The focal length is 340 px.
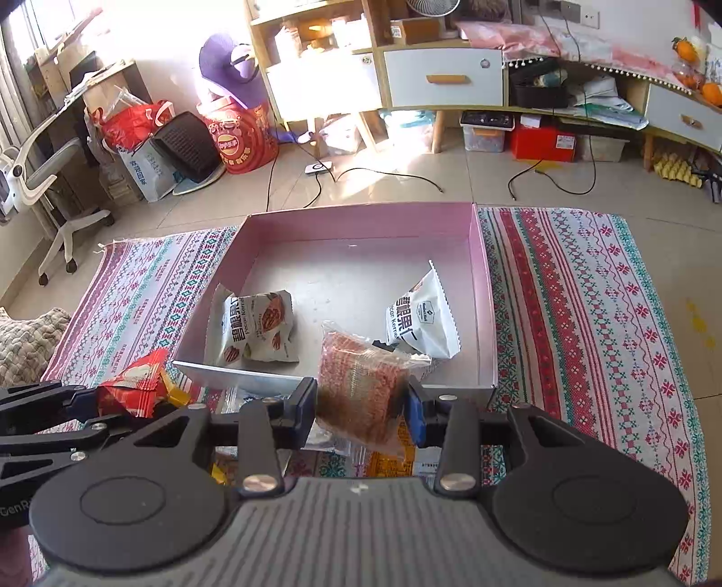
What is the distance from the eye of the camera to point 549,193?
0.862m

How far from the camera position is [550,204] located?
83.1 centimetres

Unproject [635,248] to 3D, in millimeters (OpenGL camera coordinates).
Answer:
(318, 68, -283)

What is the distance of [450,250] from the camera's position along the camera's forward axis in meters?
0.332

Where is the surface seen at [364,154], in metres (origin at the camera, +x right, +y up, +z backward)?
(0.025, 0.564, -1.151)

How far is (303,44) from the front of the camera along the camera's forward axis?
0.874 meters

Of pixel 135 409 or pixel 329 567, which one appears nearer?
pixel 329 567

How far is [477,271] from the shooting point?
289 mm

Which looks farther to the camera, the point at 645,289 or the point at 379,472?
the point at 645,289

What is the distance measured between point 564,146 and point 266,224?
3.534ft

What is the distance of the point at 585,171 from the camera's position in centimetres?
91.0

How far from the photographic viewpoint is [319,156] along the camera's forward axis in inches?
46.26

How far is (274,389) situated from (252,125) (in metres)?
1.244

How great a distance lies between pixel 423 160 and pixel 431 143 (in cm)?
8.8

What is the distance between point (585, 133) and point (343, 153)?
899 mm

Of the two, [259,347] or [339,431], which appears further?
[259,347]

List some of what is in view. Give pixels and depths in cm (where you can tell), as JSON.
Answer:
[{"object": "red bucket", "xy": [244, 140], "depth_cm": 116.8}, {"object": "clear-wrapped brown wafer pack", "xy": [361, 389]}, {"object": "patterned cloth", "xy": [587, 294], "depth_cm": 26.9}]

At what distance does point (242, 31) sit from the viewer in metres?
0.879
